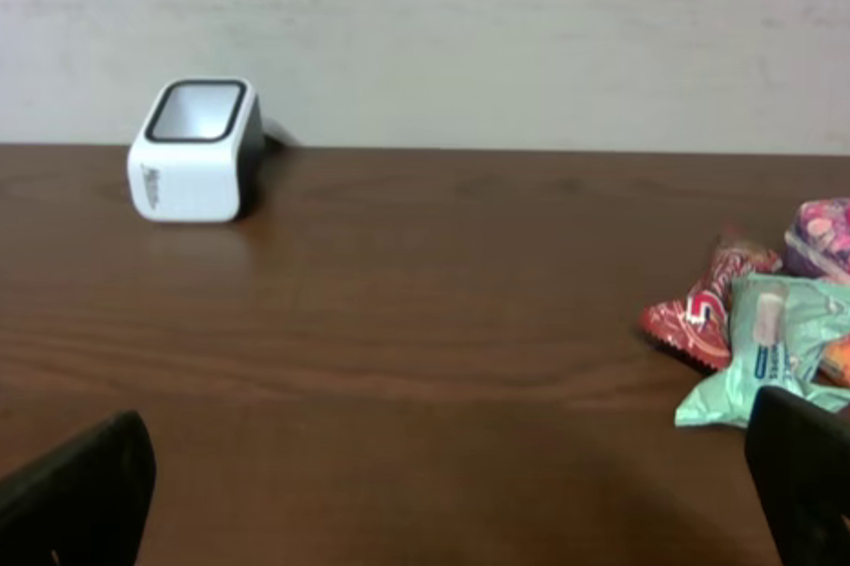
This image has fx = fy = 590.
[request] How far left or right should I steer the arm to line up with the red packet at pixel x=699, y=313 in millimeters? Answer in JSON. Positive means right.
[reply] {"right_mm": 144}
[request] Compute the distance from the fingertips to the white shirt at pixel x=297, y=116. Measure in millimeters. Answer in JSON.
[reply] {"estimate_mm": null}
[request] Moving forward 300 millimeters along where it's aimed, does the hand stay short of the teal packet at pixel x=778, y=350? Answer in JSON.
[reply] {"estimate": false}
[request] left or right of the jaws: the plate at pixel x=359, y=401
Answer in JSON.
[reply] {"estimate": null}
